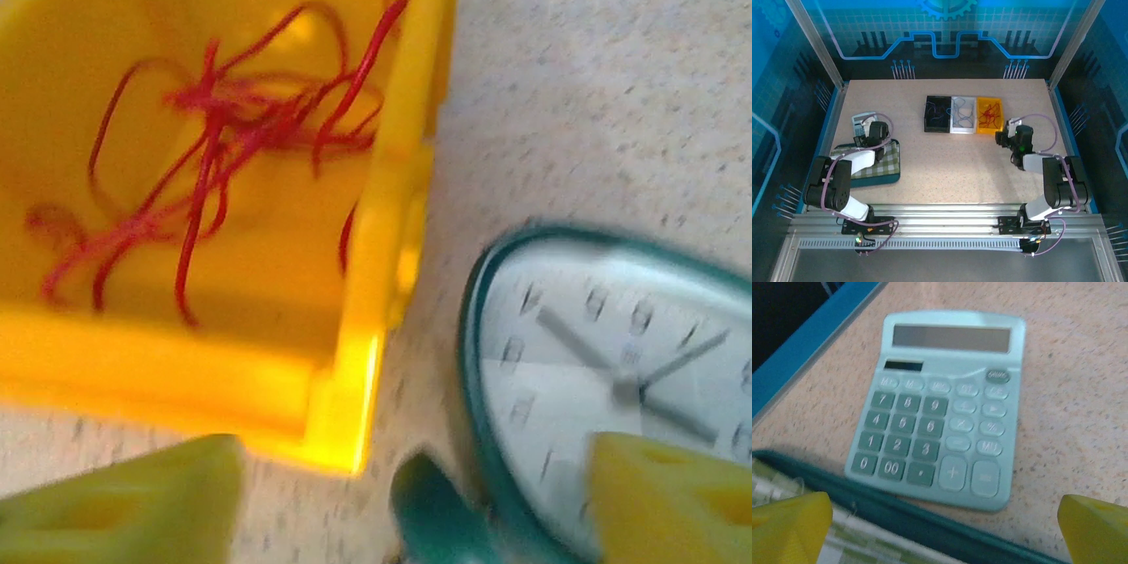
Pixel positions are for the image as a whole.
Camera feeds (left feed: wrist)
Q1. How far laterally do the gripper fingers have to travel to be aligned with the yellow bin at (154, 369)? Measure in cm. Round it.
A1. 6 cm to the left

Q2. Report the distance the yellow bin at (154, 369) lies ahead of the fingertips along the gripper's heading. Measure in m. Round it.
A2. 0.03 m

